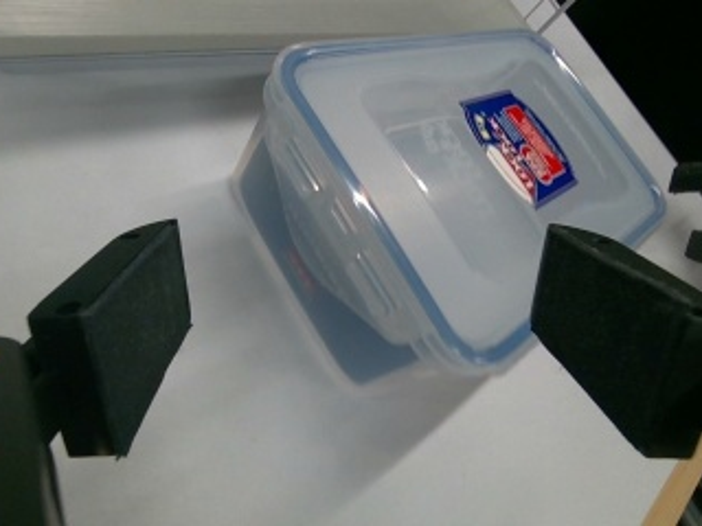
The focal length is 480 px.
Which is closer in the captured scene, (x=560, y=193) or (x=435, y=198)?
(x=435, y=198)

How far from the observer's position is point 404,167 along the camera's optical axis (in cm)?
15.6

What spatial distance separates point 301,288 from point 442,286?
0.211ft

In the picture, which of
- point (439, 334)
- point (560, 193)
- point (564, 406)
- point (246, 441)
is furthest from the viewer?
point (564, 406)

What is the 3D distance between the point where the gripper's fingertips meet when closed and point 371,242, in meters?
0.03

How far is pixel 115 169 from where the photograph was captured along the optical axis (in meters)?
0.18

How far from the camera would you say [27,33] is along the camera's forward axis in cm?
17.6

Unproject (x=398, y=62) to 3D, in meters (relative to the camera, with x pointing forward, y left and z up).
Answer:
(0.179, -0.017, 0.075)

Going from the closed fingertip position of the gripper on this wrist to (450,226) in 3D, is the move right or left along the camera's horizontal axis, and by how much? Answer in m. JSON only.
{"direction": "right", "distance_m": 0.027}

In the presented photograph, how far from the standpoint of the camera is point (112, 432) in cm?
7.2

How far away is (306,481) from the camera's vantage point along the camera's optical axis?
16.3 cm

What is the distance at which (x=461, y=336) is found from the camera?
137 millimetres

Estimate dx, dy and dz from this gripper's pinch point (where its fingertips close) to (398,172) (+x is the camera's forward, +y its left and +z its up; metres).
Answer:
(0.041, -0.010, 0.031)

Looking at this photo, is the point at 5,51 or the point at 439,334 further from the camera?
the point at 5,51

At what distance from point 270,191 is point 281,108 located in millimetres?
42

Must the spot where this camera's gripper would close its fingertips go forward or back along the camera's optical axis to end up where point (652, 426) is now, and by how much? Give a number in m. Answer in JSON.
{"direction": "back", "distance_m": 0.032}

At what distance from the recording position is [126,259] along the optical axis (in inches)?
3.18

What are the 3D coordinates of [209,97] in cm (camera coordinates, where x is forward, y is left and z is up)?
(21.7, 6.6, 7.7)

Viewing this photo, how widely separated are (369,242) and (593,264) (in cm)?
6.2

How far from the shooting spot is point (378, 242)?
13.6 cm

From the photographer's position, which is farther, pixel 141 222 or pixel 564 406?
pixel 564 406

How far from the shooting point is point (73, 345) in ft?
0.22

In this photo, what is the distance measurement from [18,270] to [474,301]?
5.61 inches

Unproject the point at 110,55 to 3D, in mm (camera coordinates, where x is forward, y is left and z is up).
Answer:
(198, 103, 89)

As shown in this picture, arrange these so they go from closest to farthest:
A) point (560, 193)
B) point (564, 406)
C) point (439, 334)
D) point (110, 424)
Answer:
point (110, 424) < point (439, 334) < point (560, 193) < point (564, 406)

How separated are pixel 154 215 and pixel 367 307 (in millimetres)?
92

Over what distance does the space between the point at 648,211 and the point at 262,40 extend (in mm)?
209
